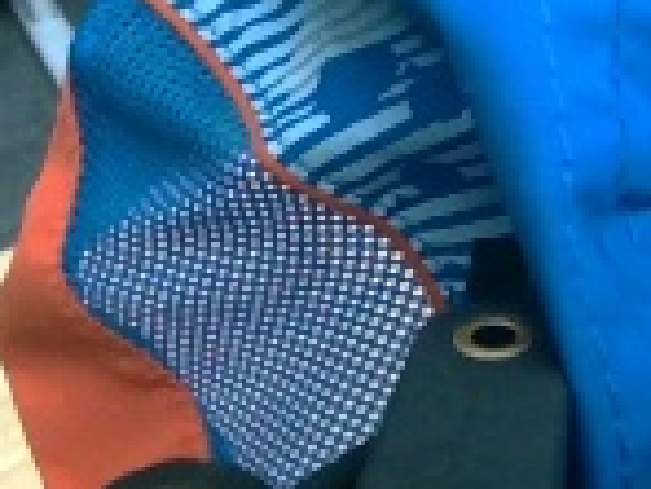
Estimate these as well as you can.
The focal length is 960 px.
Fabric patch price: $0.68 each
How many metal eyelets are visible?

There is one metal eyelet visible.

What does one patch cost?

$0.68 each

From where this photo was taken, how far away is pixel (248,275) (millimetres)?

112 millimeters.

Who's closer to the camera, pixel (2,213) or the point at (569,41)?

The point at (569,41).

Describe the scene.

This is a close-up of several fabrics bunched together. Blue mesh with orange edging sits beside a blue and pale striped pattern, with plain bright blue cloth on the right. A dark piece with a metal-rimmed hole is at the lower right.

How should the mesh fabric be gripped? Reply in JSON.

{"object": "mesh fabric", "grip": "gentle pinch on a fold", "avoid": "snagging the holes or pulling hard"}

